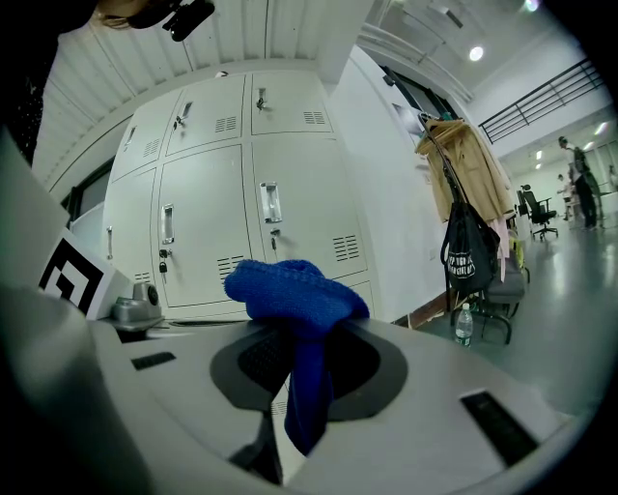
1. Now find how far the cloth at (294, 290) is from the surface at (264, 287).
approximately 1.8 cm
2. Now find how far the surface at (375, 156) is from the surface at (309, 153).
approximately 93.2 cm
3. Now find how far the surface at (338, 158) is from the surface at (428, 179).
approximately 134.6 cm
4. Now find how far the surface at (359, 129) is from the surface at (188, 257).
approximately 144.1 cm
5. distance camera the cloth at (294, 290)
approximately 8.0 cm
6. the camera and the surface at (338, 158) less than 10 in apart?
no
